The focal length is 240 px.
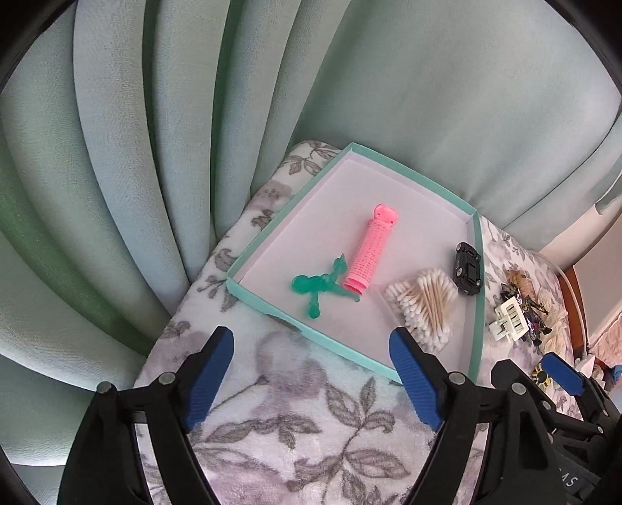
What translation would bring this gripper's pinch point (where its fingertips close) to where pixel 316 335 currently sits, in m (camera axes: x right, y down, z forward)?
(0.005, 0.014, 0.034)

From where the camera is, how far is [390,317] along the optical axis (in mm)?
207

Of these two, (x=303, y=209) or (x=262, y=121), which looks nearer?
(x=262, y=121)

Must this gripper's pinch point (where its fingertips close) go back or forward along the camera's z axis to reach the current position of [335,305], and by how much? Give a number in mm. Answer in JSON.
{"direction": "forward", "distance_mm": 75}

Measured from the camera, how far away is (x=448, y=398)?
2.43 inches

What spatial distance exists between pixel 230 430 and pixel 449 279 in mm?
231

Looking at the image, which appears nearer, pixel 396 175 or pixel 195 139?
pixel 195 139

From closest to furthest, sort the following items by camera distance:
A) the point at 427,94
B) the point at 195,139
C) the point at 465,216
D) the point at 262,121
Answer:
the point at 195,139 < the point at 262,121 < the point at 427,94 < the point at 465,216

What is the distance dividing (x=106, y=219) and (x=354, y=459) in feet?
0.80

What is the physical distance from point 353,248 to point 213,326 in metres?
0.16

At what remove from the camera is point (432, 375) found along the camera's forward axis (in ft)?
0.23

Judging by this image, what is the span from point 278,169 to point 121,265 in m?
0.23

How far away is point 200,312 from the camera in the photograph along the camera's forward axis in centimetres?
18.0

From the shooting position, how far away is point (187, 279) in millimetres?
210

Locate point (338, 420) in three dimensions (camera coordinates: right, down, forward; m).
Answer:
(0.021, 0.115, 0.151)

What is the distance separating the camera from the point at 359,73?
23.9cm

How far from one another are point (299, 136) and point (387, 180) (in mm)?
165

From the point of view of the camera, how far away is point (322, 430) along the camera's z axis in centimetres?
14.5

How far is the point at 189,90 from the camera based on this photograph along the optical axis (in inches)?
3.70

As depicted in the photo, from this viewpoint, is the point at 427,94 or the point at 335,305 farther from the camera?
the point at 427,94

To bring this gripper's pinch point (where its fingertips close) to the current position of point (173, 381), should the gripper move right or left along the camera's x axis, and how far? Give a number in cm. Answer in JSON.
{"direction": "left", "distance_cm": 4.6}

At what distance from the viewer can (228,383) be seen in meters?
0.15

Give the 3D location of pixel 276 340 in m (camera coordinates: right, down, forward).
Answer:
(-0.026, 0.058, 0.181)

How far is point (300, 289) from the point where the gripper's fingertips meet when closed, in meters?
0.07

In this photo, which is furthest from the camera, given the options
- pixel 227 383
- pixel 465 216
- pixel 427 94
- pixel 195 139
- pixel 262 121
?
pixel 465 216

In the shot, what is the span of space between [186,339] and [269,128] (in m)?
0.22

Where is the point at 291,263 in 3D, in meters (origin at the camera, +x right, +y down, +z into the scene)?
(-0.017, -0.002, 0.223)
